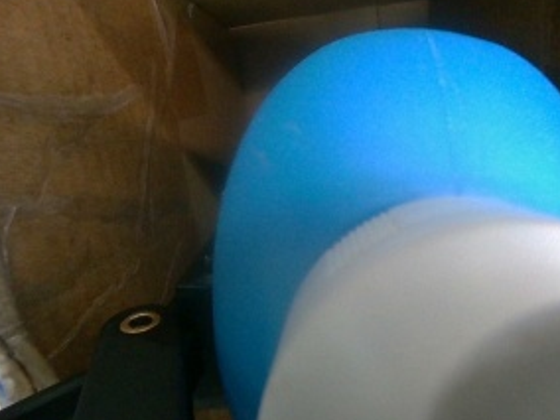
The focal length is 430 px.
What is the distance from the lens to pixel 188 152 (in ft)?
0.408

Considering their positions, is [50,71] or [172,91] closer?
[50,71]

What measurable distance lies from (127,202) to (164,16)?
0.191 ft

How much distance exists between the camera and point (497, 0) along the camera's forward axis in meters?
0.114

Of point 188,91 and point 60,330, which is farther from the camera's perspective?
point 188,91

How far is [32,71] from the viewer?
0.232ft

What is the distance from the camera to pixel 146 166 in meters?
0.100

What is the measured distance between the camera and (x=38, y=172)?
69mm

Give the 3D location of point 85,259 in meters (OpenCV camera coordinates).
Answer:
(-0.032, 0.008, 0.077)

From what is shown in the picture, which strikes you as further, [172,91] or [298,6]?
[298,6]

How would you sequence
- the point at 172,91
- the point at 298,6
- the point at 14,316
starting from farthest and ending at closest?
the point at 298,6
the point at 172,91
the point at 14,316

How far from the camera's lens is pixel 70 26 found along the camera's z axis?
3.17 inches

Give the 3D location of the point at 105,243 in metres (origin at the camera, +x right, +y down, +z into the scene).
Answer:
(-0.031, 0.006, 0.082)

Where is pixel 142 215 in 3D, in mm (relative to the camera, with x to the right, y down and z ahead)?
(-29, 1, 97)

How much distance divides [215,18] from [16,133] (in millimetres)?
117

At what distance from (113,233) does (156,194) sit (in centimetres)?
2.0

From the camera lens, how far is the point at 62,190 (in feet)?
0.240

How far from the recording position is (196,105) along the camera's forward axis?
0.441 ft

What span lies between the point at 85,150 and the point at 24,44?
0.019 metres

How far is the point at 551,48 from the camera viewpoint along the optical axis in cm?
8.9

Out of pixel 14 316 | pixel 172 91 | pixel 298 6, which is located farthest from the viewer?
pixel 298 6

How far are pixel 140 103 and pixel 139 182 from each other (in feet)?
0.062
